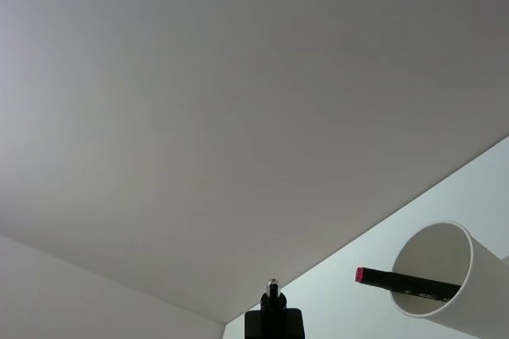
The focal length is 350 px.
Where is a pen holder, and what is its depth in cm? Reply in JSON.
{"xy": [463, 286], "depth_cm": 25.7}
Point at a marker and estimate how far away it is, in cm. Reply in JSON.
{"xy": [407, 284], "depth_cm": 31.5}
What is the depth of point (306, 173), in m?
0.534
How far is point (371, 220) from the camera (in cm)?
58.9
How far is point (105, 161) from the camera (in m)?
0.590
